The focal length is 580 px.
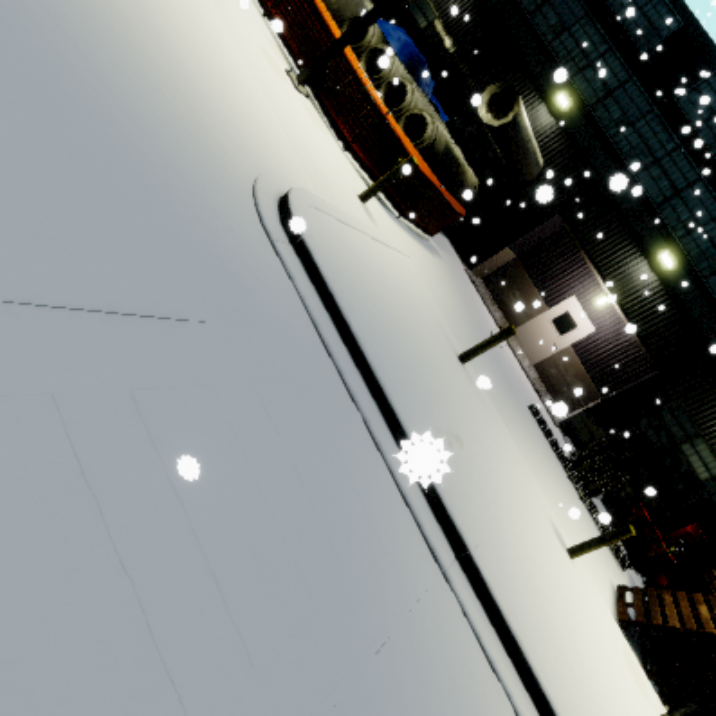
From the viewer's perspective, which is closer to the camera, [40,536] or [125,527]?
[40,536]

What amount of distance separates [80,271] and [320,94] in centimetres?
1051

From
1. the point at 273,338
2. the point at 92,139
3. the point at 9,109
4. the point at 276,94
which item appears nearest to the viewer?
the point at 9,109

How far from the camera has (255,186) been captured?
749 centimetres

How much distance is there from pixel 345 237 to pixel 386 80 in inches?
344

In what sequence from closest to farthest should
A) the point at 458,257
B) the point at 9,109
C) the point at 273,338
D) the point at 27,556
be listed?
the point at 27,556 < the point at 9,109 < the point at 273,338 < the point at 458,257

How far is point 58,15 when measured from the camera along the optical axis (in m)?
5.61

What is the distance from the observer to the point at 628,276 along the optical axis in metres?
18.5

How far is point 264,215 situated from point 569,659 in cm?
682

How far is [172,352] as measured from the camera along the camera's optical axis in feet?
14.1

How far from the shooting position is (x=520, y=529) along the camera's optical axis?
28.1 feet

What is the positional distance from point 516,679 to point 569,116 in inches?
711

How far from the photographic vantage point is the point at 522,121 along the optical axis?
606 inches

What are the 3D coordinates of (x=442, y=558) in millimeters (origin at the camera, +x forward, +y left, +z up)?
(6174, -914, -2179)

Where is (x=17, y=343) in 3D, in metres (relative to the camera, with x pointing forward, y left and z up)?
(3.18, 1.89, 0.08)

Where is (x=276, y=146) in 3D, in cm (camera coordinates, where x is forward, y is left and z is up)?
(937, 131, 335)

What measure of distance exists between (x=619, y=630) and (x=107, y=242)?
10916 millimetres

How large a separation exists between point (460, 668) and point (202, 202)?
5.30m

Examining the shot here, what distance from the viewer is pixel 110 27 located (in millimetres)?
6464

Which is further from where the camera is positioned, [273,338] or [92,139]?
[273,338]

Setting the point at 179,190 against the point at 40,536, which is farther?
the point at 179,190

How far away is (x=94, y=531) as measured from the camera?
294 cm

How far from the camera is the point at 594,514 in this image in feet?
50.0
